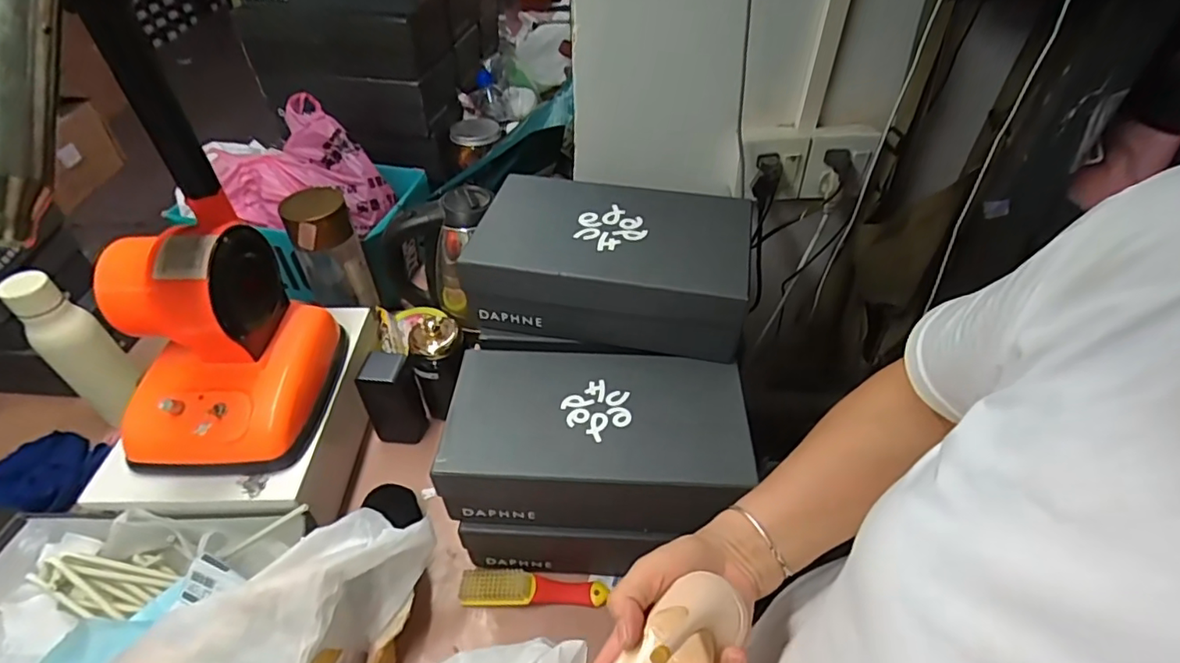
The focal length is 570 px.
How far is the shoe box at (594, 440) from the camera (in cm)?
59.4
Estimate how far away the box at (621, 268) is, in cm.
65.3
